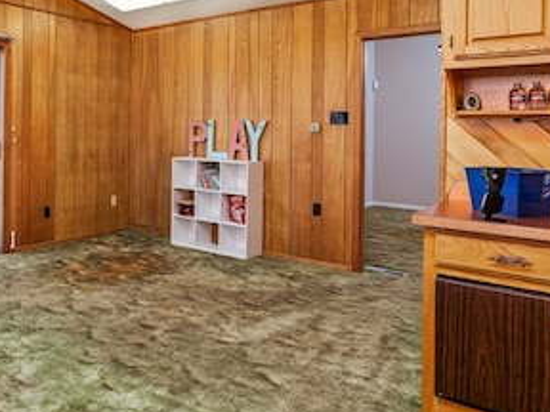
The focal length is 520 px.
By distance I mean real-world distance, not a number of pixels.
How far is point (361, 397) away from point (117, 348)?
1.26 meters

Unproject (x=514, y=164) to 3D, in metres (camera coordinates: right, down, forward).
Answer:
(1.05, -0.22, 2.73)

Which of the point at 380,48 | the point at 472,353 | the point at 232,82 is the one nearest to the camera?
the point at 472,353

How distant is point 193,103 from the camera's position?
18.1 ft

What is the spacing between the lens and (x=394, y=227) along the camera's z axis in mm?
7058

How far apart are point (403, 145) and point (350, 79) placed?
13.8 ft

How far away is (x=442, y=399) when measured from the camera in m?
2.37

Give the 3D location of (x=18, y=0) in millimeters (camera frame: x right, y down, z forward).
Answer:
(-2407, -1941, 4335)

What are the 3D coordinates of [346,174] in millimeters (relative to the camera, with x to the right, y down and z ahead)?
(578, -305, 4863)

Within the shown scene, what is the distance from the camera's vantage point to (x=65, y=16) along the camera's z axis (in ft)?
15.9

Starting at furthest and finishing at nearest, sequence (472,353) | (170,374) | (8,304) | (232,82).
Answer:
(232,82), (8,304), (170,374), (472,353)

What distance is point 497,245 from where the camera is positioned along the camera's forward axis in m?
2.20

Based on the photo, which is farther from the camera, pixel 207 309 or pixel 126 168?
pixel 126 168

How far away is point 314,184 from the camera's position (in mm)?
5019

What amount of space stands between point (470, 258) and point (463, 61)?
881mm

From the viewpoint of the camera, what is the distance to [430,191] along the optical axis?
8.61 m

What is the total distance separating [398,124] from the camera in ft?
28.5

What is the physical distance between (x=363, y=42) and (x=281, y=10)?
2.77 feet

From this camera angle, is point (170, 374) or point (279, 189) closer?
point (170, 374)

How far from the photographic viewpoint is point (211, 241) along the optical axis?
540cm

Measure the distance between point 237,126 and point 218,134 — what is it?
11.6 inches

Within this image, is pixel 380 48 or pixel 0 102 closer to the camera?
pixel 0 102

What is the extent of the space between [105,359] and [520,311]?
6.16 ft
